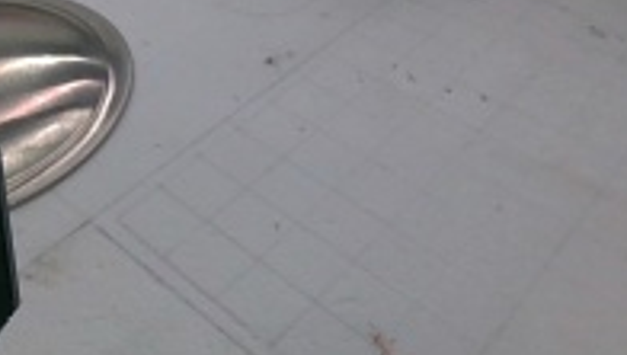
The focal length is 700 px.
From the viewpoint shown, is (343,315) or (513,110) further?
(513,110)

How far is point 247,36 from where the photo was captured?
0.306 meters

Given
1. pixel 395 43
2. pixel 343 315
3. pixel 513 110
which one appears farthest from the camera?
pixel 395 43

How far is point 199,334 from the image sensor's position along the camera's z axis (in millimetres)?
205

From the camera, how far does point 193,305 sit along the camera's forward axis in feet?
0.696

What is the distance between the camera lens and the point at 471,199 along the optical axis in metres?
0.244

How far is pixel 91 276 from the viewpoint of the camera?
0.218 meters

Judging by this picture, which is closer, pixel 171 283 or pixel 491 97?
pixel 171 283

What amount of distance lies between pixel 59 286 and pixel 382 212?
0.108m

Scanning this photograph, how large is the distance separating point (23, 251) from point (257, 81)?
0.374ft

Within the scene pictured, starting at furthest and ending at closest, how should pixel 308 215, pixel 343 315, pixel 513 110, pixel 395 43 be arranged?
pixel 395 43 > pixel 513 110 > pixel 308 215 > pixel 343 315

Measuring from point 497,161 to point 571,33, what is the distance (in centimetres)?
9.4

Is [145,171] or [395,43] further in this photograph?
[395,43]

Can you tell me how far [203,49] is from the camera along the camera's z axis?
0.299 m

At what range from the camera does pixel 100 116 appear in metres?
0.264

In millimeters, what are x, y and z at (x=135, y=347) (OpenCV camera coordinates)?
(-52, 49, 202)

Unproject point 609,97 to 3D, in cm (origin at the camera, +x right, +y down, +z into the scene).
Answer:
(11.8, -3.2, 28.3)

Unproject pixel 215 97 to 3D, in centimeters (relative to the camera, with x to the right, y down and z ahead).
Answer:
(-4.0, -3.2, 27.7)

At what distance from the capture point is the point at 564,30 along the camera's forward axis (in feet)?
1.030

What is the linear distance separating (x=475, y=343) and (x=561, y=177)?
0.078 m

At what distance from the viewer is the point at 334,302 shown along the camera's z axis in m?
0.214

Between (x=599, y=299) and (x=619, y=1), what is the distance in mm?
174

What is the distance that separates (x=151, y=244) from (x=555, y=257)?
0.130 meters
